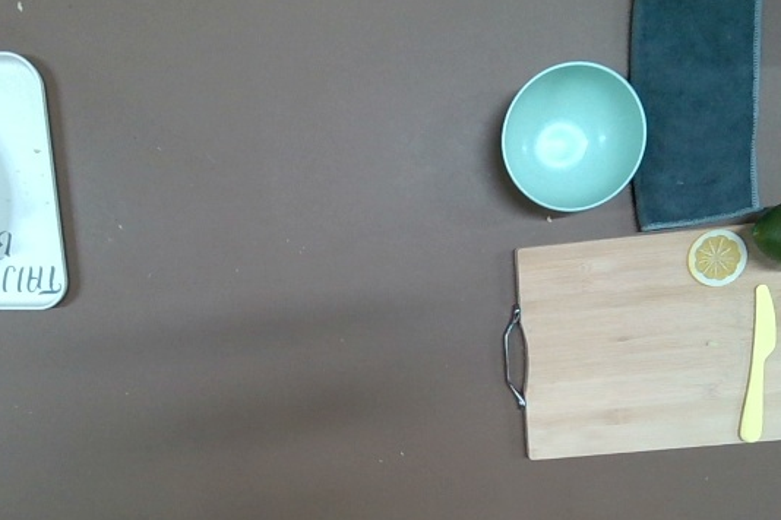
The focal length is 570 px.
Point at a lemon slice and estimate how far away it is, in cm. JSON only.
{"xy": [720, 251], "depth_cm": 57.6}
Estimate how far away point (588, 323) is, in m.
0.599
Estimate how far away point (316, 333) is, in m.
0.624
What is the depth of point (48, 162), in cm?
59.8
